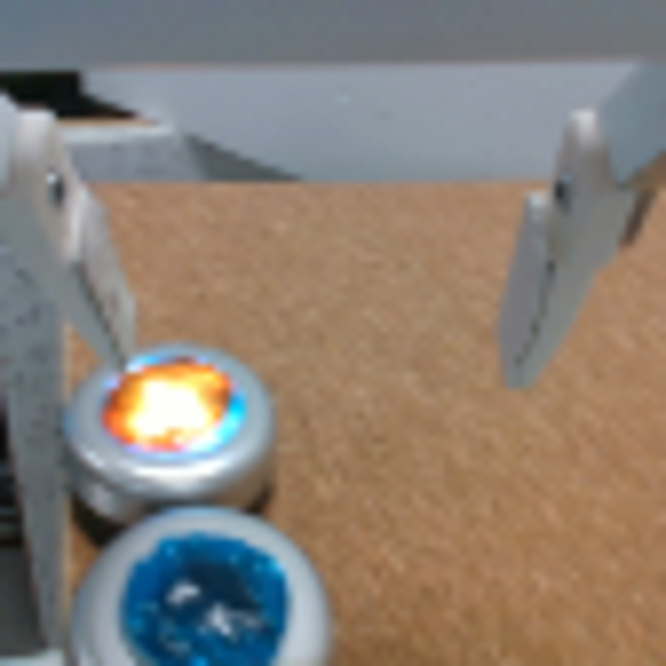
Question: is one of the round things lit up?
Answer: yes, one is glowing

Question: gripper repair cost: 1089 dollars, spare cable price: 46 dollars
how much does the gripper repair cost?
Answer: the gripper repair costs 1089 dollars.

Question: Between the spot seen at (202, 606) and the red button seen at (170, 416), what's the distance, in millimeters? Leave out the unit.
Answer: 68

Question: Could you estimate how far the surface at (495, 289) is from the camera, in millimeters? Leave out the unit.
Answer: 407

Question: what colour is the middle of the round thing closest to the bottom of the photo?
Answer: its middle is blue.

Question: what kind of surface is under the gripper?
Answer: it's a brown, speckled surface that looks like cork.

